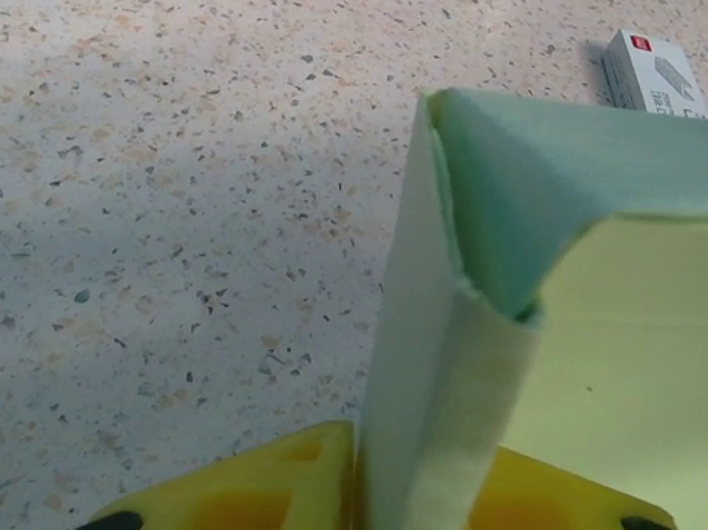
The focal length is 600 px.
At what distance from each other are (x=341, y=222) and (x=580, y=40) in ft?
0.520

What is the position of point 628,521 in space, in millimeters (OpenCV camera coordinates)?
(29, 27, 63)

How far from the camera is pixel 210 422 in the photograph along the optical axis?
0.440 feet

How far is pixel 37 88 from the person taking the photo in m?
0.168

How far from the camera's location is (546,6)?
263 mm

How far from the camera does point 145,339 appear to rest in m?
0.140

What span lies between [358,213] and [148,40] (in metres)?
0.088

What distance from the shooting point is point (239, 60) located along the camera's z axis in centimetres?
19.5

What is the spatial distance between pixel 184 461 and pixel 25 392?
0.036 meters

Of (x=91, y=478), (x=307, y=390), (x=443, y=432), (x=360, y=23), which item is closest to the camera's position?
(x=443, y=432)

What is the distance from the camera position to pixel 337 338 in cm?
15.2

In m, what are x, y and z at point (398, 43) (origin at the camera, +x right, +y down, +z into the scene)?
(0.017, -0.083, 0.221)

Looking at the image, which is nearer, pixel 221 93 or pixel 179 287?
pixel 179 287

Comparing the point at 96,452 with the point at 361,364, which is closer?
the point at 96,452

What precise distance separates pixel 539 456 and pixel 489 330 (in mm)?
70

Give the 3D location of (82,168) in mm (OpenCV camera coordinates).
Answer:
(-71, -25, 159)

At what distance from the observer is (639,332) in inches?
3.55

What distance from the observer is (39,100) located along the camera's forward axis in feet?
0.545

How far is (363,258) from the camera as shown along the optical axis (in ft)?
0.547

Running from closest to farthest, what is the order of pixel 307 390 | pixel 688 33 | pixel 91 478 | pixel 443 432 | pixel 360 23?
pixel 443 432
pixel 91 478
pixel 307 390
pixel 360 23
pixel 688 33

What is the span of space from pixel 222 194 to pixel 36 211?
4.6 centimetres

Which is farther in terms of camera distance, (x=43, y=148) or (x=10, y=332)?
(x=43, y=148)

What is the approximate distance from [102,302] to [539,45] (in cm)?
19.8
